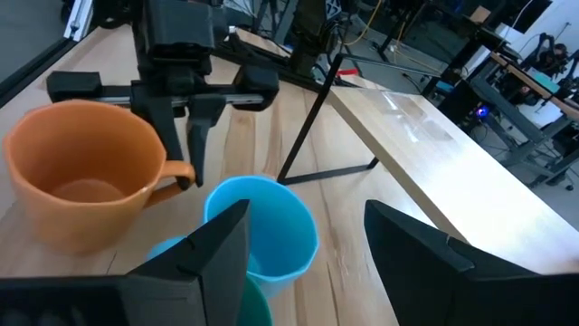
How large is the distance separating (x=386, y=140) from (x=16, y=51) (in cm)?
45.5

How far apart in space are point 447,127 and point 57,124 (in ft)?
1.30

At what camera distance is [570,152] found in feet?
9.93

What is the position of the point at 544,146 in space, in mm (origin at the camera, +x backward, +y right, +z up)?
(-3199, 2823, 176)

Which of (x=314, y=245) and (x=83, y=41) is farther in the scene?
(x=83, y=41)

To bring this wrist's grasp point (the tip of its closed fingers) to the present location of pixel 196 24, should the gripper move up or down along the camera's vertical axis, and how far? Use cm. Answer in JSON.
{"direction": "up", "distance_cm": 12.0}

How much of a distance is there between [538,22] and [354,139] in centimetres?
421.3

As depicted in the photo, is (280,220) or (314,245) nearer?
(314,245)

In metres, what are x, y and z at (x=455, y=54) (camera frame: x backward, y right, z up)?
(-3.939, 2.267, 1.454)

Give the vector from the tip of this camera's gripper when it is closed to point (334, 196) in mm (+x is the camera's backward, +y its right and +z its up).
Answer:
(-307, 55, -29)

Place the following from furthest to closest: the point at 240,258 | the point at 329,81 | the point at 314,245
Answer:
1. the point at 329,81
2. the point at 314,245
3. the point at 240,258

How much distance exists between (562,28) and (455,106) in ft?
4.57

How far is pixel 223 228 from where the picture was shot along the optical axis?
78mm

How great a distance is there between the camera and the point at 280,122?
493 millimetres

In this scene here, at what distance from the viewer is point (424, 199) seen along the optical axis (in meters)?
0.24

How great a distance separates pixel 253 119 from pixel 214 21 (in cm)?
24.5

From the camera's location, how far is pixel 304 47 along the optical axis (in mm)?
580

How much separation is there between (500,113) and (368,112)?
12.211ft

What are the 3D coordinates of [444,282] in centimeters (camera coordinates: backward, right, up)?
(-6.4, 3.4, -2.6)

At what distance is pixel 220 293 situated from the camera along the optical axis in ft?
0.22

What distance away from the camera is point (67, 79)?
213 mm

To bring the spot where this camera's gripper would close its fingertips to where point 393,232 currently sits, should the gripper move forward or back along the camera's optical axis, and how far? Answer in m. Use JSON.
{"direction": "back", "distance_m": 0.023}

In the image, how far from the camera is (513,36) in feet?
11.24

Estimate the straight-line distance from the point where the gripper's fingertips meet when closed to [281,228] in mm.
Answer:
146

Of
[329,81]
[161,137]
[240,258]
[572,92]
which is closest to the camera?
[240,258]

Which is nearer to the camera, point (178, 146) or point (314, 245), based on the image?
point (314, 245)

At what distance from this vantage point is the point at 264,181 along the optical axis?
0.24 meters
